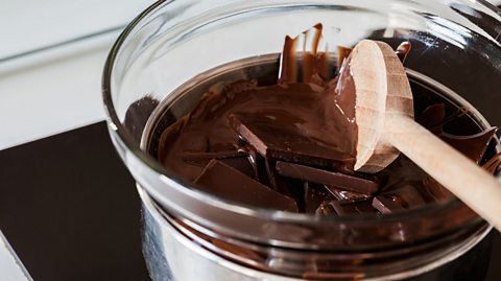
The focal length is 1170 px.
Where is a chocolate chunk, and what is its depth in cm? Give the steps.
Position in the image: (283, 141)
Edges: (229, 120), (340, 163)
Size in the image = √((340 - 229)² + (163 - 120)²) = 119 px
Actual size ≈ 5.3 cm
Depth = focal length · actual size / size in the image = 1170 · 5.3 / 119 = 52.1 cm
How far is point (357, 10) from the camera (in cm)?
58.4
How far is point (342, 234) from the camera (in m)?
0.429
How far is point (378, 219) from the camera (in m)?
0.424
